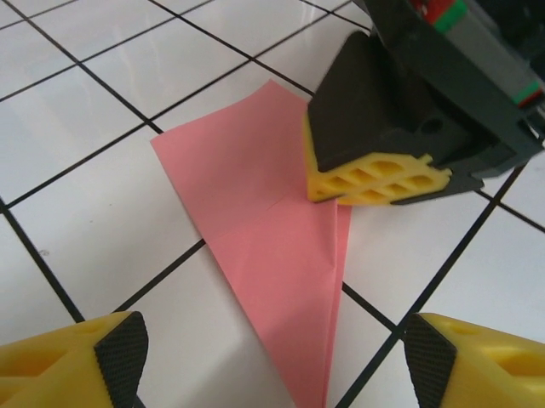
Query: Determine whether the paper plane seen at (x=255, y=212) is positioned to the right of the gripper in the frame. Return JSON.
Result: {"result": false}
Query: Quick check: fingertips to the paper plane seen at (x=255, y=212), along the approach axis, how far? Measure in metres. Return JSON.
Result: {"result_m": 0.099}
